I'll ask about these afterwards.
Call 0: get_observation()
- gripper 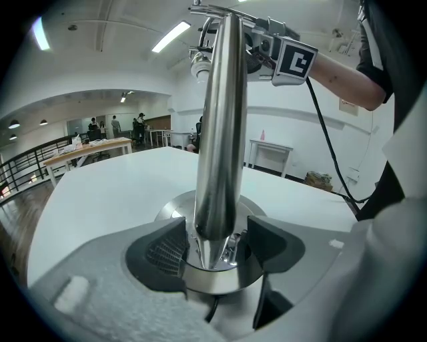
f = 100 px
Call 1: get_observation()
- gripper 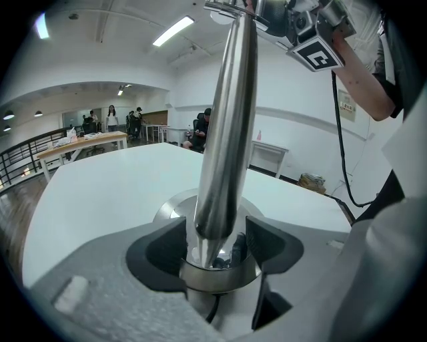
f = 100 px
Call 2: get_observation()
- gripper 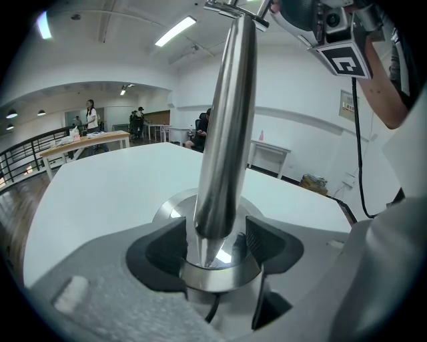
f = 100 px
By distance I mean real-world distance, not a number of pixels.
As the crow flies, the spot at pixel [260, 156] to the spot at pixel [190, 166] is 7.8 ft.
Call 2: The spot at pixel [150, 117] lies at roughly 15.6 ft from the camera.
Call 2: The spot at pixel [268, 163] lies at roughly 7.5 ft from the camera.
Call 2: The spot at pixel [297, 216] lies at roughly 0.6 ft from the camera.
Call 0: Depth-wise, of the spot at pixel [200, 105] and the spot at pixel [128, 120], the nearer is the spot at pixel [200, 105].
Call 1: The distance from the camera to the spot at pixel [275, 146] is 5.1 ft.
